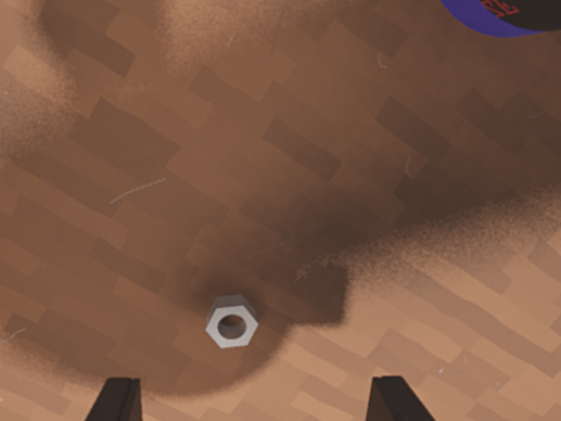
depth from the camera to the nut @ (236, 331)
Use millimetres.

Approx. 146 millimetres.

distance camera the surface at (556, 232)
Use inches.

Approx. 6.2 inches.

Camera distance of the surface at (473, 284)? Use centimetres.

Approx. 15.9 centimetres.

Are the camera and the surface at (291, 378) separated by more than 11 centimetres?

Yes.

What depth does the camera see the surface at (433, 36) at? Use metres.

Approx. 0.130 metres.

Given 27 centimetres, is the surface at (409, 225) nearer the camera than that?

Yes.

